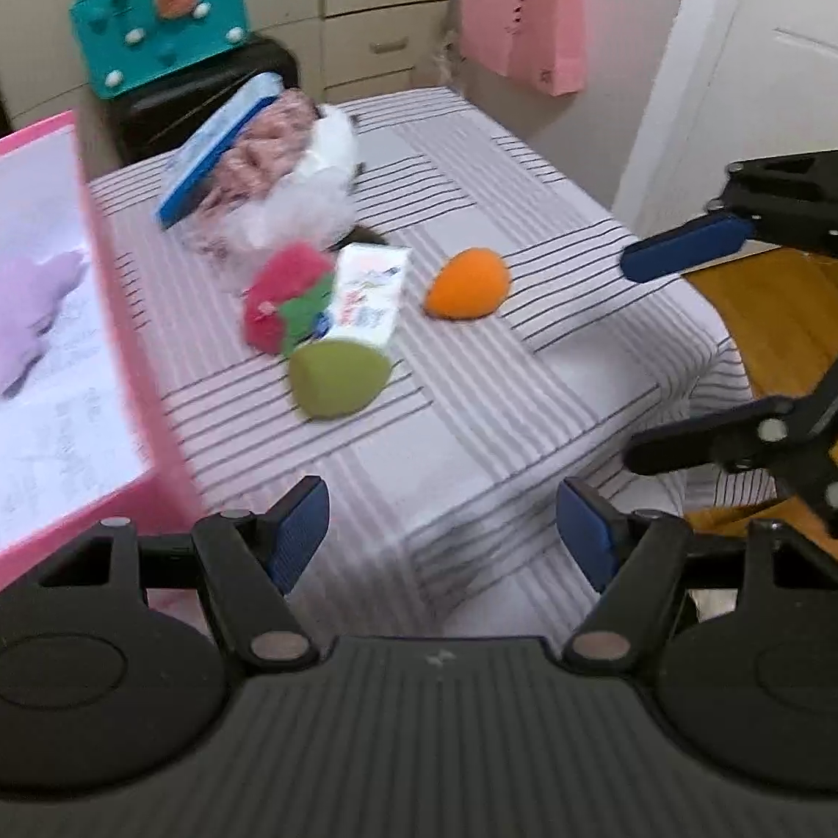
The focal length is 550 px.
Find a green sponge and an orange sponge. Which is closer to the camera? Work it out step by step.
Green sponge: pixel (335, 378), depth ≈ 26.5 cm
Orange sponge: pixel (469, 289), depth ≈ 31.8 cm
Compare the depths: 26.5 < 31.8
Closer to the camera: green sponge
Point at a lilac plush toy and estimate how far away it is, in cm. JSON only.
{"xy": [9, 308], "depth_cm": 26.5}
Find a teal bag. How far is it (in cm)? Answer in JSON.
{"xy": [131, 46], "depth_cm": 68.7}
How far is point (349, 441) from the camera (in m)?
0.28
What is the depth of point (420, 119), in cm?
48.7
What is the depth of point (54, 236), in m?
0.32
